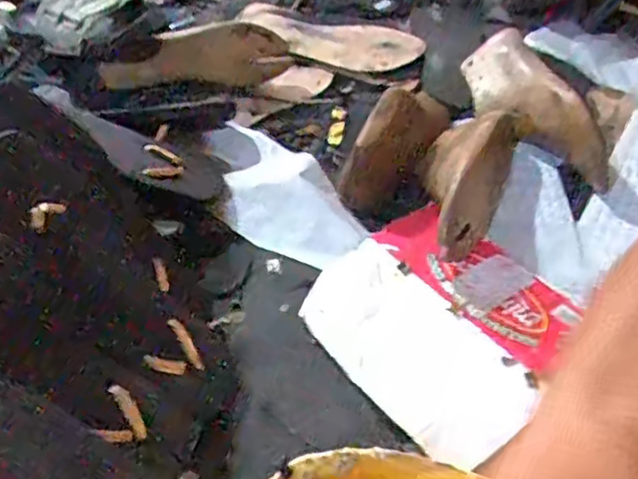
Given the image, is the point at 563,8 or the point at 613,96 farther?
the point at 563,8

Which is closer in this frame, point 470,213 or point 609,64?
point 470,213

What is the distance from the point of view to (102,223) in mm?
543

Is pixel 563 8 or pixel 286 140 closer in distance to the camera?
pixel 286 140

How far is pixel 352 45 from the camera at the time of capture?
2.848ft

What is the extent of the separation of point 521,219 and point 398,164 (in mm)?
141

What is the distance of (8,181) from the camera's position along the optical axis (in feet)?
1.612

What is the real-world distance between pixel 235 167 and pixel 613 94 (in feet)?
1.517

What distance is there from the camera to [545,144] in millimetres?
723

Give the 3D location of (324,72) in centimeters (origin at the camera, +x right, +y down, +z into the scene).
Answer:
(0.6, -21.2, 83.6)

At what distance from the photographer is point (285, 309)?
59.7 cm

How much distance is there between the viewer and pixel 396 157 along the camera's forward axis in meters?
0.722

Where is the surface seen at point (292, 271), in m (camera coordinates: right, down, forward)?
(-0.025, 0.031, 0.630)

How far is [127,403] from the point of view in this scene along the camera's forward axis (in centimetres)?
46.2

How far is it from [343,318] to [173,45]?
40.6 centimetres

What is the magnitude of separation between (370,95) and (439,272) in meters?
0.288

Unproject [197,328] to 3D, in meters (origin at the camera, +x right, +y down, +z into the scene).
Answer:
(-0.105, 0.077, 0.563)

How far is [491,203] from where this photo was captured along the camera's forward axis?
0.679 metres

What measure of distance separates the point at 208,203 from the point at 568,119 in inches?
15.65

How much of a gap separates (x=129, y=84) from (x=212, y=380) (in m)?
0.420

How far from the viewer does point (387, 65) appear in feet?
2.764

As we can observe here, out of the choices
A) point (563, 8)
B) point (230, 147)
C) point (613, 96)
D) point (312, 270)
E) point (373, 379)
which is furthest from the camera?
point (563, 8)

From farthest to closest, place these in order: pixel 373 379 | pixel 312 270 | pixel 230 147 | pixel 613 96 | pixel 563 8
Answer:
pixel 563 8 > pixel 613 96 > pixel 230 147 > pixel 312 270 > pixel 373 379
